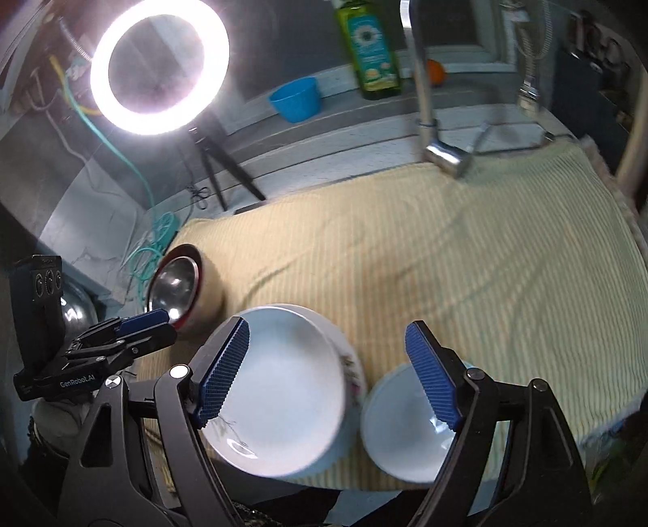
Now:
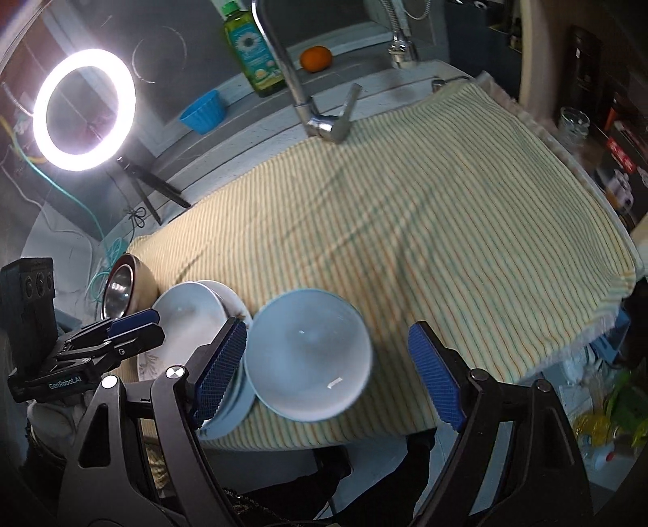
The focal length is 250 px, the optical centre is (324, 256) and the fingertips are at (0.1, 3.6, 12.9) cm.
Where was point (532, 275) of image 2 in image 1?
[602, 358]
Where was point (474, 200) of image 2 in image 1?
[575, 277]
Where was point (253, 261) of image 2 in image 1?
[359, 295]
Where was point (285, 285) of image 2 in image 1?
[396, 332]
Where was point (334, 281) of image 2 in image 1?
[450, 337]
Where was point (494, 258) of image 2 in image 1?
[580, 337]
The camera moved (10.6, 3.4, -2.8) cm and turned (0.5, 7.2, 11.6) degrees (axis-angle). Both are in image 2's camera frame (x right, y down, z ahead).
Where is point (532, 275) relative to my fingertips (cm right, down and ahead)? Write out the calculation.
In image 1: (602, 358)
Lens distortion: too large to triangulate
Depth ≈ 19.4 cm
Right of the camera ≈ 21.9 cm
Down from the camera ≈ 2.1 cm
From the fingertips = (right, down, depth) - fingertips = (21.9, 2.1, 19.4) - (0.1, 3.6, 12.9) = (21.8, -1.5, 6.5) cm
If I closed now, would that point be between the fingertips? no
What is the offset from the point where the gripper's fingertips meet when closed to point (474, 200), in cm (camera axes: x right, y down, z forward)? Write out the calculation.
In image 1: (575, 277)
Lens distortion: too large to triangulate
Depth ≈ 25.2 cm
Right of the camera ≈ 17.7 cm
Down from the camera ≈ -6.5 cm
From the fingertips = (right, down, depth) - fingertips = (17.7, -6.5, 25.2) - (0.1, 3.6, 12.9) = (17.6, -10.1, 12.3) cm
If I closed now, would that point be between the fingertips? no
